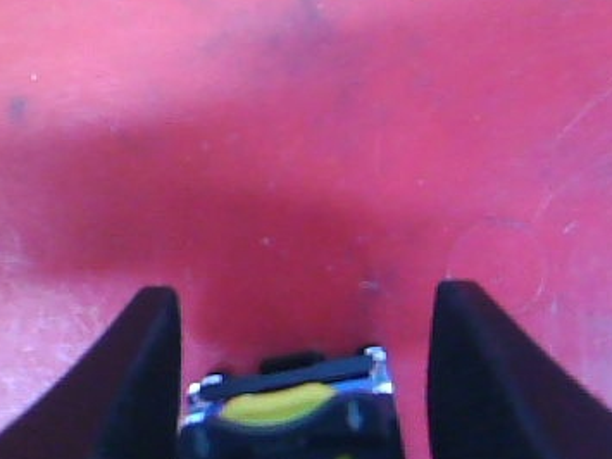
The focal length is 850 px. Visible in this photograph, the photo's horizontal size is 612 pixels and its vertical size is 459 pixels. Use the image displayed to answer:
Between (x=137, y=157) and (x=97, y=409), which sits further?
(x=137, y=157)

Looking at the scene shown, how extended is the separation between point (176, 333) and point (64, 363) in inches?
1.33

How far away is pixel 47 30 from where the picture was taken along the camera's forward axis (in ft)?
0.474

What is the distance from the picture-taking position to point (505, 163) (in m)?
0.147

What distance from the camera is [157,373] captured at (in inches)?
4.28

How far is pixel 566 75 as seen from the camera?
14.6 cm

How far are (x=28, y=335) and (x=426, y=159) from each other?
75 millimetres

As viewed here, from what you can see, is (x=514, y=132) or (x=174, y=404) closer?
(x=174, y=404)

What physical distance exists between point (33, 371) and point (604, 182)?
0.103m

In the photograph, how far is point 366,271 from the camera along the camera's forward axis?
5.87 inches

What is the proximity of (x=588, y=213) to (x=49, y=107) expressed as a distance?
0.095 m

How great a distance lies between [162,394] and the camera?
0.089 m

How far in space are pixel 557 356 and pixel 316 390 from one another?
5.3 cm

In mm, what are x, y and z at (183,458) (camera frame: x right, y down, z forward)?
(-12, 22, 85)

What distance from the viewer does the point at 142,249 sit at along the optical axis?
0.487 ft

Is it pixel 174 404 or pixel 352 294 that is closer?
pixel 174 404

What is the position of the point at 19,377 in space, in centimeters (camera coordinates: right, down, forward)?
(-4.9, 2.5, 15.1)

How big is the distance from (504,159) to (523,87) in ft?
0.043

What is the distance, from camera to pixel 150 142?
0.481 ft

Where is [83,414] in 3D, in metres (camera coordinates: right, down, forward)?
(-0.022, 0.018, 0.087)

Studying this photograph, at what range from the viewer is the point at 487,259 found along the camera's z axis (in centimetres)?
14.9
